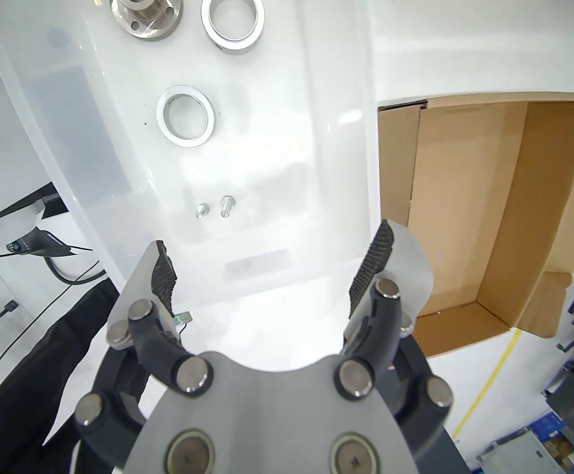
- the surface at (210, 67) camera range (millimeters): 182
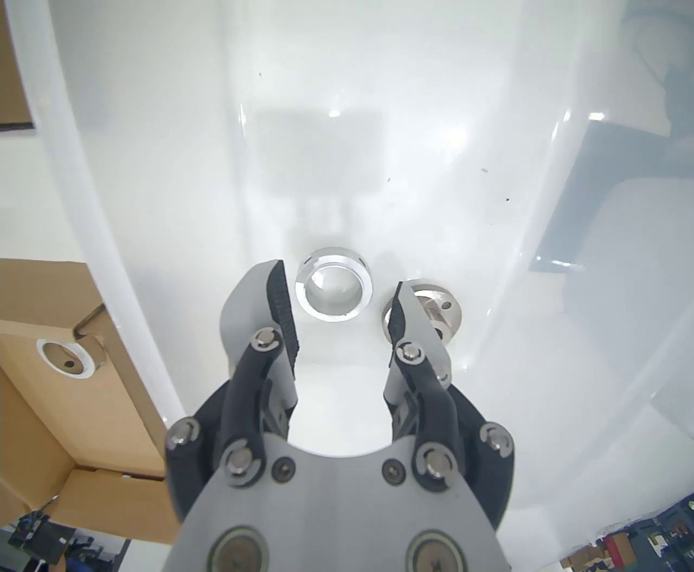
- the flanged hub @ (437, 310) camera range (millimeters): 174
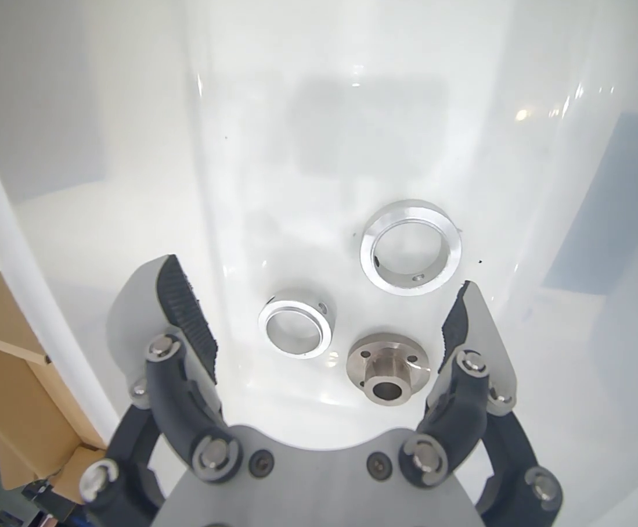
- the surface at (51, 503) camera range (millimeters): 2263
